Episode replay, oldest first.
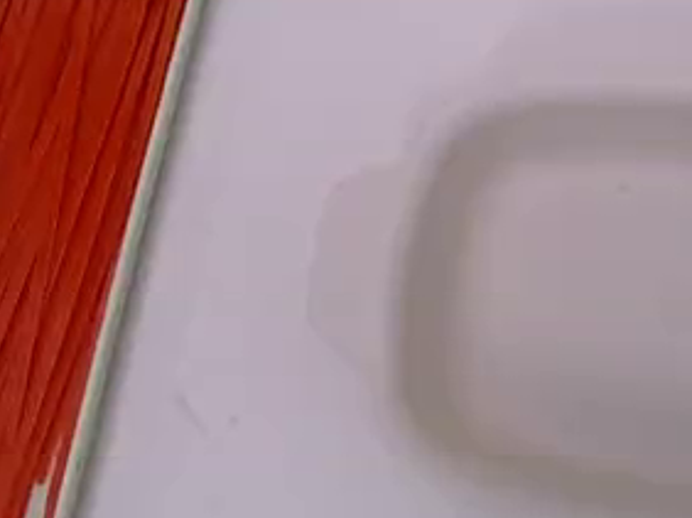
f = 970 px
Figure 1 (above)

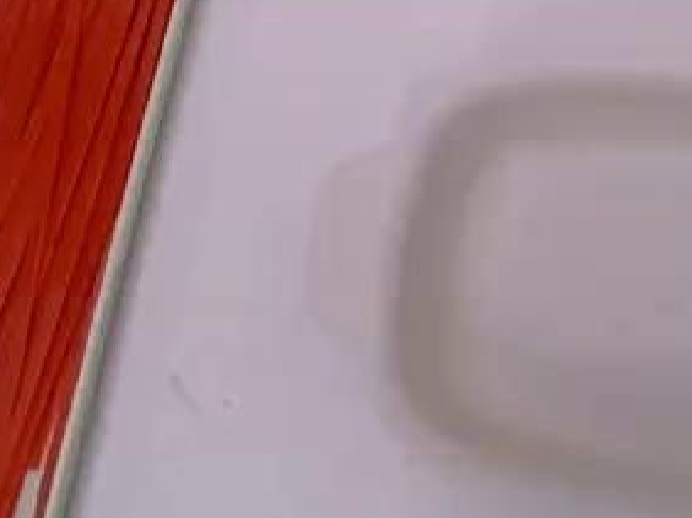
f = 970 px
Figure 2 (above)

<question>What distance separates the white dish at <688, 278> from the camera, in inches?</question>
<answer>Approx. 12.6 inches</answer>
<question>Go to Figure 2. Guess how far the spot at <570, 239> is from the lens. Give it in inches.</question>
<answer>Approx. 13.1 inches</answer>
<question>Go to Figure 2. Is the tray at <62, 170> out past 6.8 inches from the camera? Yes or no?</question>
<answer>Yes</answer>
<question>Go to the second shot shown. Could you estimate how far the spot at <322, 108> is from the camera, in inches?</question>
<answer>Approx. 14.6 inches</answer>
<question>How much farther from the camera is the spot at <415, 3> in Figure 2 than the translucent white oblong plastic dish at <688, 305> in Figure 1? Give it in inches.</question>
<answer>2.0 inches</answer>
